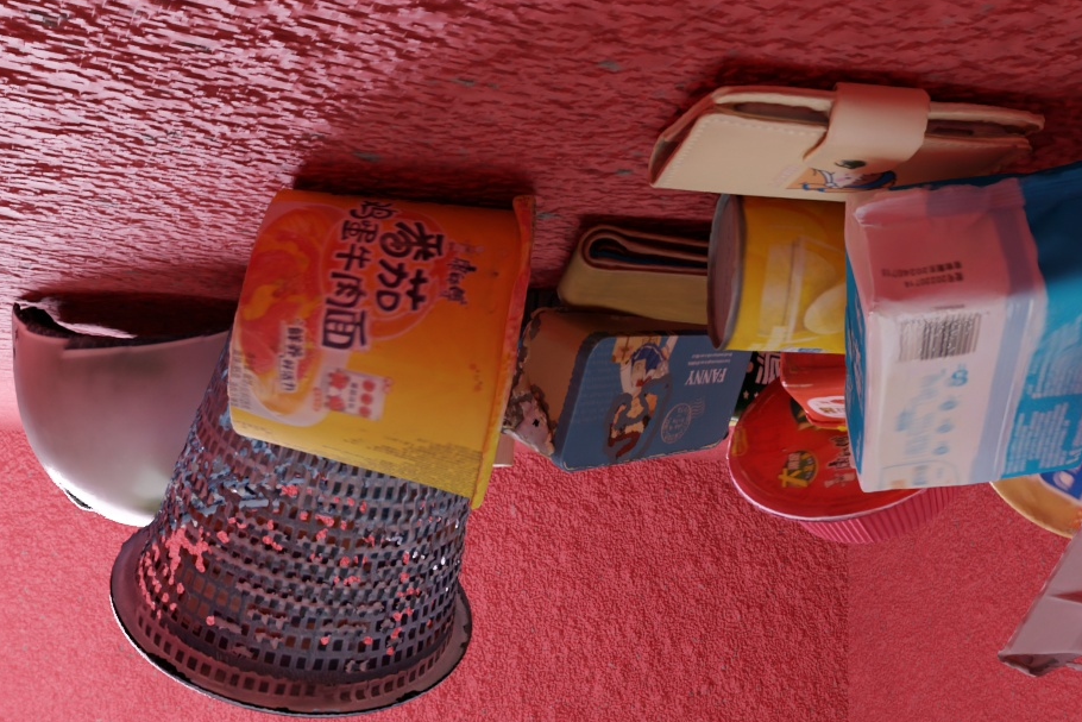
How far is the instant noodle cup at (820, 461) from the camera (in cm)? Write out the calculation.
Opposite edges: (741, 414), (921, 525)
Actual span ~ 15.1 cm
Span in pixels = sqrt((921 - 741)**2 + (525 - 414)**2) = 211 px
Focal length ~ 1090 px
Depth = focal length * actual span / span in pixels = 1090 * 15.1 / 211 = 78.0 cm
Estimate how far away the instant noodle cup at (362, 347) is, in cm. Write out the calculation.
Opposite edges: (472, 207), (472, 506)
Actual span ~ 13.1 cm
Span in pixels = 506 - 207 = 299 px
Depth = focal length * actual span / span in pixels = 1090 * 13.1 / 299 = 47.8 cm
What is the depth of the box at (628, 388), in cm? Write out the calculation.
Opposite edges: (511, 390), (742, 388)
Actual span ~ 14.5 cm
Span in pixels = sqrt((742 - 511)**2 + (390 - 388)**2) = 231 px
Depth = focal length * actual span / span in pixels = 1090 * 14.5 / 231 = 68.4 cm
